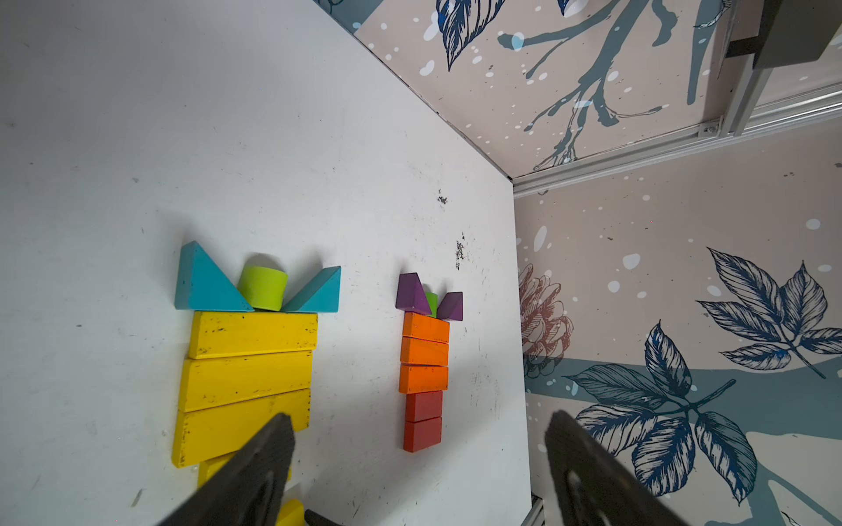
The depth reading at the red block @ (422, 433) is thirty-six centimetres.
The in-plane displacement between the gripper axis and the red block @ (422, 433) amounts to zero centimetres right and twenty-six centimetres down.
